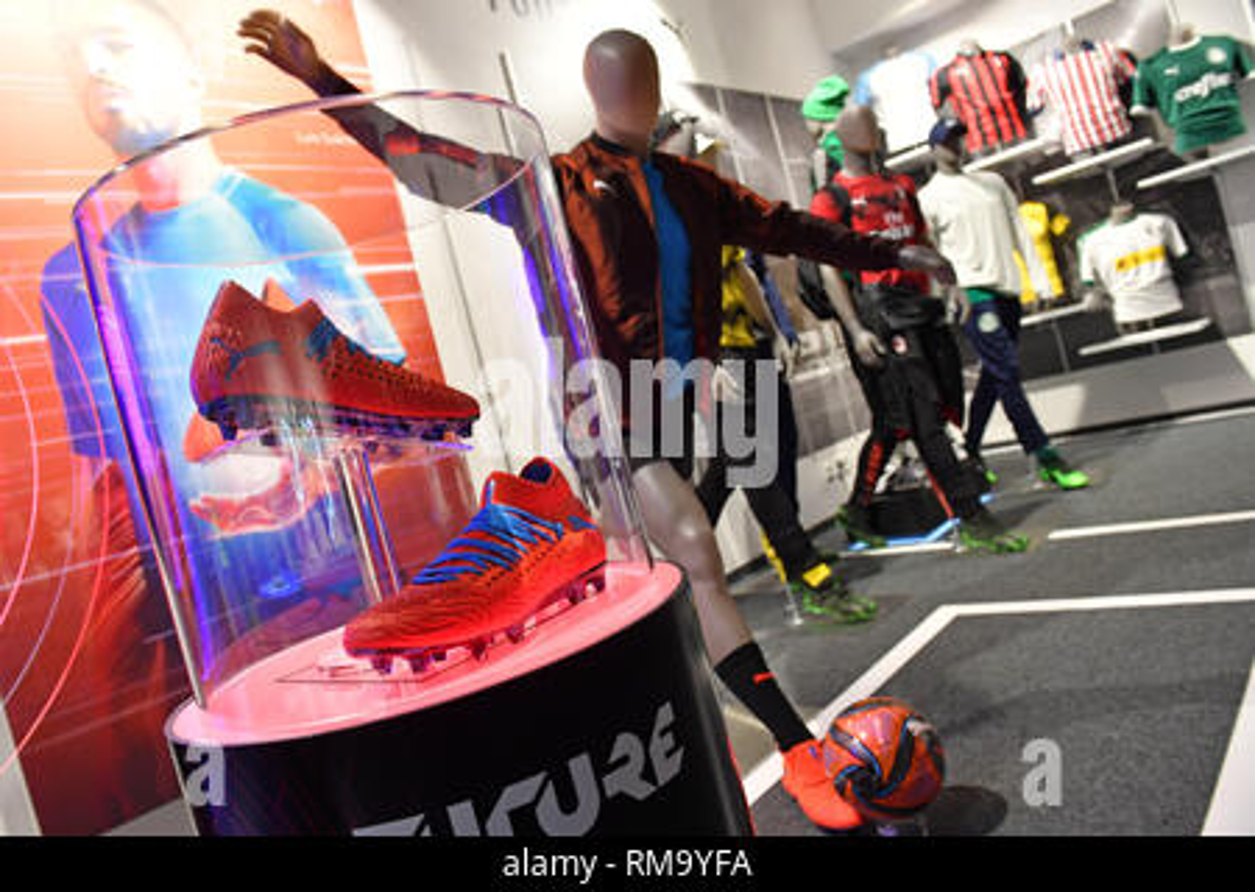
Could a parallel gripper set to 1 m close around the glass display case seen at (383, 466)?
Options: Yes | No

Yes

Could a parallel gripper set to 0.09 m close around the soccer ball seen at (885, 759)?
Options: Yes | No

No

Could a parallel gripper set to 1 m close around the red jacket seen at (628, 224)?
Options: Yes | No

Yes

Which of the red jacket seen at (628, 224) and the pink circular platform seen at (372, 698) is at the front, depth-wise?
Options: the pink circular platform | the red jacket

the pink circular platform

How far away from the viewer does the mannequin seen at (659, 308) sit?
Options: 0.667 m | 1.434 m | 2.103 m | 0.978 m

2.103 m

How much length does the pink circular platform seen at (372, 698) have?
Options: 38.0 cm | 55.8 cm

55.8 cm

